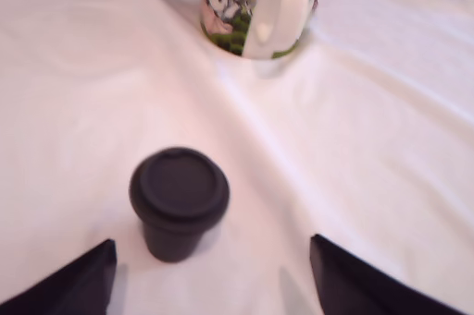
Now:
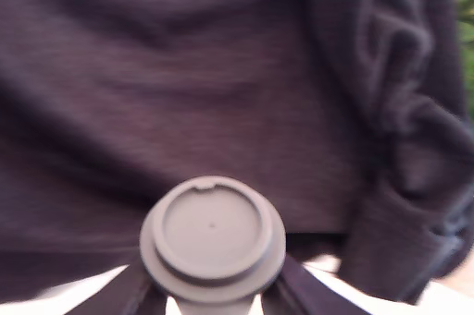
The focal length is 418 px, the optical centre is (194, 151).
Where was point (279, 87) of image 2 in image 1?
out of view
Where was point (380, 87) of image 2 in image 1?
out of view
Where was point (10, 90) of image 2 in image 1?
out of view
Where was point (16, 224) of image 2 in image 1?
out of view
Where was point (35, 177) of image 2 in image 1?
out of view
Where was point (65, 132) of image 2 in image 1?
out of view
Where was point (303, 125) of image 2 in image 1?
out of view
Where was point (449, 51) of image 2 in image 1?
out of view
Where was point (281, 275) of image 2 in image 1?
on the gripper
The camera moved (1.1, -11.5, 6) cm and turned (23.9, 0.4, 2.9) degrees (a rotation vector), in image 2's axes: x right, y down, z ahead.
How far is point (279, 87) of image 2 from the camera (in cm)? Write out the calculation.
In image 1: out of view, so can't triangulate
Estimated depth ≈ 36.6 cm
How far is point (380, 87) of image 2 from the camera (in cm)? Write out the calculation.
In image 1: out of view, so can't triangulate
Estimated depth ≈ 34.7 cm
